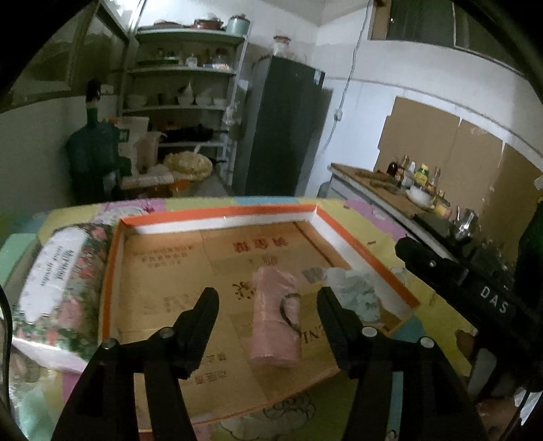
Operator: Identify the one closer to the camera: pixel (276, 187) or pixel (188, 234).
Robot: pixel (188, 234)
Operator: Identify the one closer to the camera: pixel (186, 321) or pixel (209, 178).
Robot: pixel (186, 321)
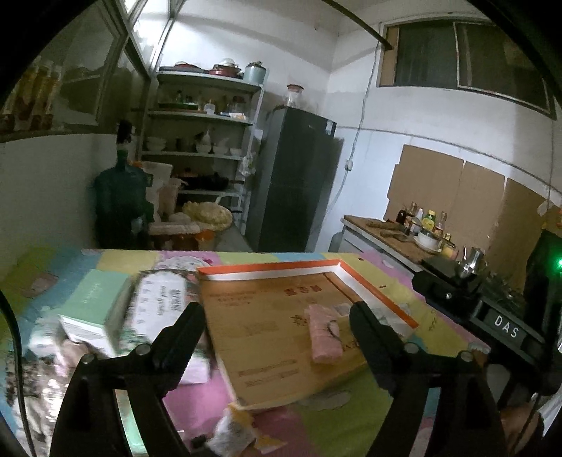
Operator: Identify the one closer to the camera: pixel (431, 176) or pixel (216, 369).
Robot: pixel (216, 369)
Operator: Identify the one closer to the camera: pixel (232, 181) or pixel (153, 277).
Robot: pixel (153, 277)
